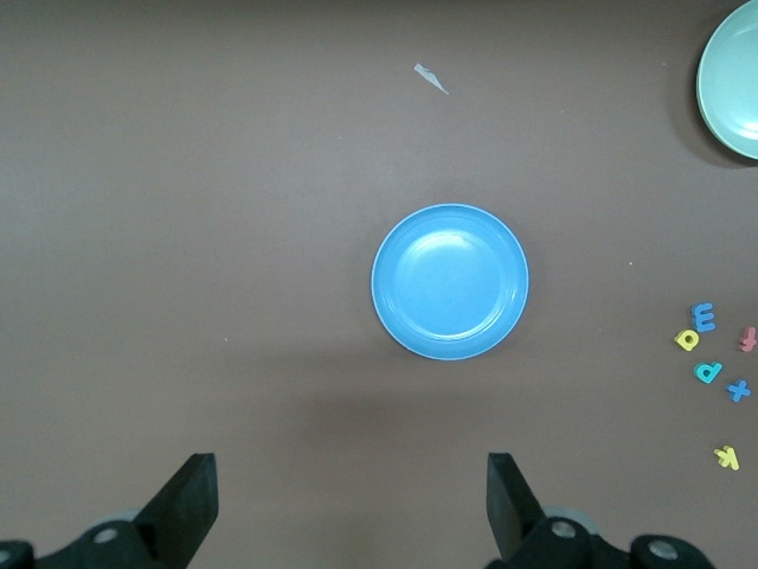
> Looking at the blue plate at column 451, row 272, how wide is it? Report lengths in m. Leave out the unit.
0.195
